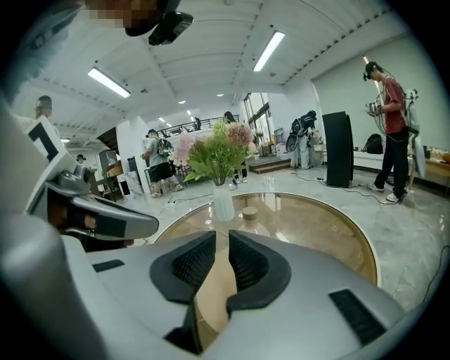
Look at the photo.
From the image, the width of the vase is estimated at 58 mm.
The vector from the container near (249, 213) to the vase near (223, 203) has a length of 147 mm.
